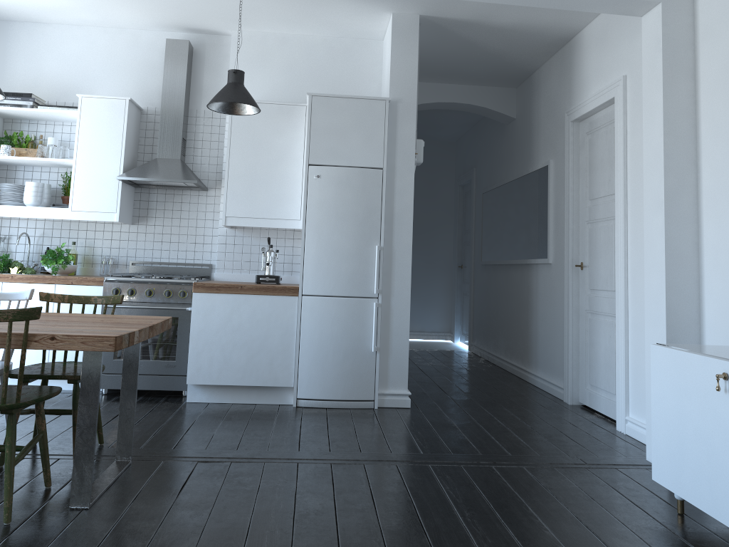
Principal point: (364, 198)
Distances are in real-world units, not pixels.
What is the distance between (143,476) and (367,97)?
3.04 metres

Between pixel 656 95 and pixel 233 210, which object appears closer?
pixel 656 95

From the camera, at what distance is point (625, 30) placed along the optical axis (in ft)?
14.8

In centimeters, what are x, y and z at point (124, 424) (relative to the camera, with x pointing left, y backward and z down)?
(122, -319, 115)

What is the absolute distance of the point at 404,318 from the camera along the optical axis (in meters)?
4.82

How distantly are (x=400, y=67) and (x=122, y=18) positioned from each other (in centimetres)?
247

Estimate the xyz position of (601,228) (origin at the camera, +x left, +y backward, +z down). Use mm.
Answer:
(-1838, -4867, 229)

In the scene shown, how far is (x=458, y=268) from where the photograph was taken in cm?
939

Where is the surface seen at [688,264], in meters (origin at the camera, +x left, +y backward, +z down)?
(-1.82, -3.51, 0.37)

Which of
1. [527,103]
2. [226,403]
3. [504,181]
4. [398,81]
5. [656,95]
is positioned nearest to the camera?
[656,95]

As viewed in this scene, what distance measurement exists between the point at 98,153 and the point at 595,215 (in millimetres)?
4056

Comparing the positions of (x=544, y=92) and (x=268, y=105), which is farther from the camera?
(x=544, y=92)

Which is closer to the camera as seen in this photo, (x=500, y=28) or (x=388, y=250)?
(x=388, y=250)

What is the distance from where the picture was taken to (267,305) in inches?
184

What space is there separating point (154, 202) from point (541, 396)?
377 cm

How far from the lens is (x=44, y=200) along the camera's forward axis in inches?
208

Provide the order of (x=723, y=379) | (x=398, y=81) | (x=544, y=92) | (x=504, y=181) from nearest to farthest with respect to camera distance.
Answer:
1. (x=723, y=379)
2. (x=398, y=81)
3. (x=544, y=92)
4. (x=504, y=181)

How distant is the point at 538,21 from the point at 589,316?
2425 mm

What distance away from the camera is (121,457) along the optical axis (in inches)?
125

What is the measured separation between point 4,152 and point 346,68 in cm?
294

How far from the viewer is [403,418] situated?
439 cm

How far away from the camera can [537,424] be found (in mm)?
4382

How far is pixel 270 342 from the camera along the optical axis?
4655mm
